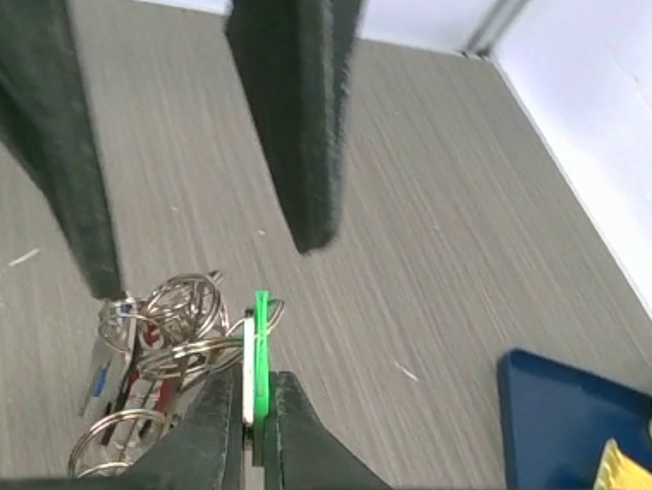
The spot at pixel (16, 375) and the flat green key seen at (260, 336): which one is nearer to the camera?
The flat green key seen at (260, 336).
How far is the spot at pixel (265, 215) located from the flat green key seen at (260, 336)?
44.3 cm.
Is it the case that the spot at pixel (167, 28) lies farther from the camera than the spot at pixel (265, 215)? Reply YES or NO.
YES.
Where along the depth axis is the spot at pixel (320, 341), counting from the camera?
50.9 cm.
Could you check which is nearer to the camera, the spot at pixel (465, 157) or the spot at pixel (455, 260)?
The spot at pixel (455, 260).
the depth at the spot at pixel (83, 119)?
12.3 cm.
